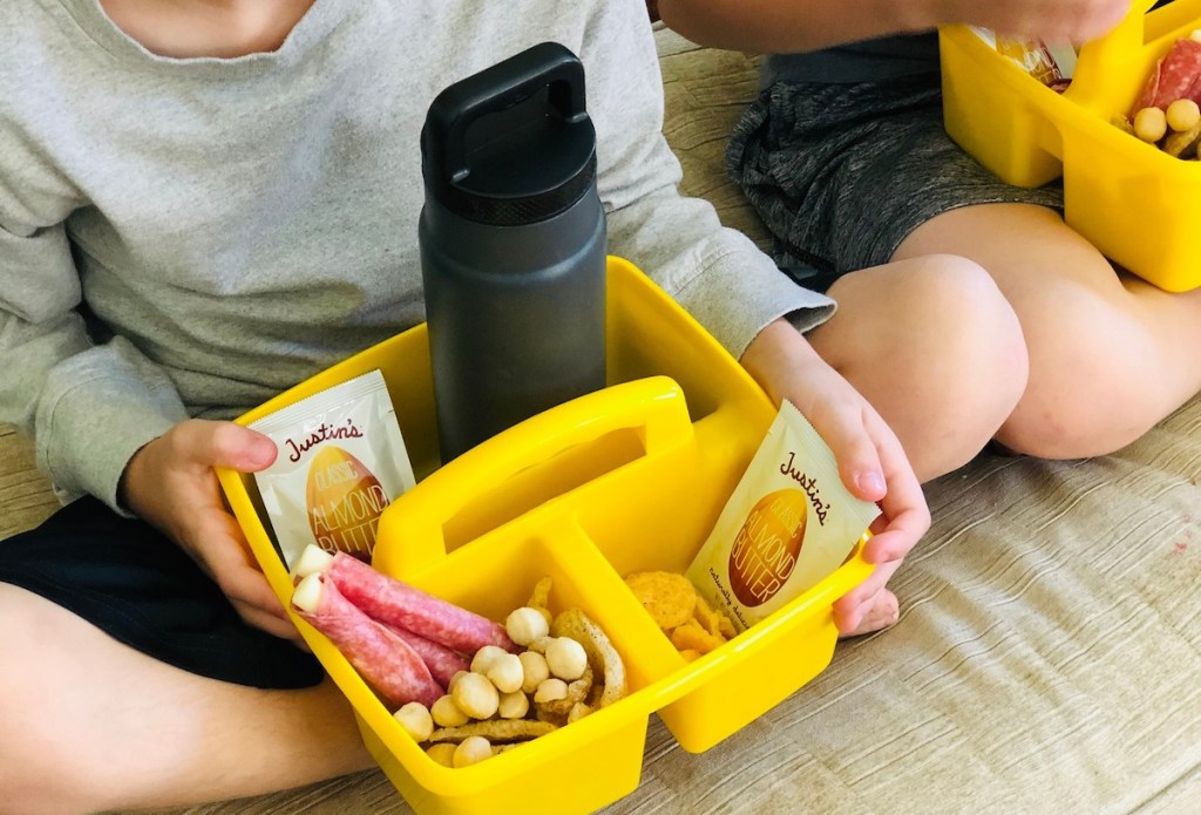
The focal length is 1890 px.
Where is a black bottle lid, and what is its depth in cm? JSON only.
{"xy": [510, 141], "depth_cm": 91.5}
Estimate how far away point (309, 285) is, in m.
1.147
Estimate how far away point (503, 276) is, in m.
0.922
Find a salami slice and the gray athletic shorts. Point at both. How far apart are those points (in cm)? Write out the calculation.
Salami slice: pixel (414, 608), depth ≈ 93.8 cm
Gray athletic shorts: pixel (855, 170), depth ≈ 136.6 cm
Gap in the image plane ≈ 38.6 cm
Depth gap = 136.6 − 93.8 = 42.8 cm
Total distance = √(gap in the image plane² + depth gap²) = √(38.6² + 42.8²) = 57.6 cm
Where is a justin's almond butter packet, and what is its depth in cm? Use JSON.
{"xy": [780, 524], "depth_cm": 102.4}
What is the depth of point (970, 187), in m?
1.312
